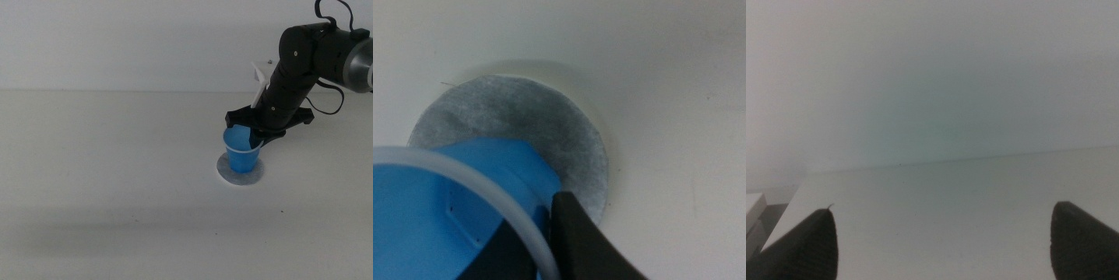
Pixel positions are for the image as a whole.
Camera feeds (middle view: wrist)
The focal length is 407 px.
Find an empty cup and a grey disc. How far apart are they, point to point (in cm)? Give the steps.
Empty cup: at (413, 217), depth ≈ 17.4 cm
Grey disc: at (530, 131), depth ≈ 17.3 cm
Gap in the image plane ≈ 6.2 cm
Depth gap = 17.4 − 17.3 = 0.1 cm
Total distance = √(gap in the image plane² + depth gap²) = √(6.2² + 0.1²) = 6.2 cm
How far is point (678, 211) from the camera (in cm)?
17.1
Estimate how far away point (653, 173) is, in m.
0.17
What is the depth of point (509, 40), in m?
0.17
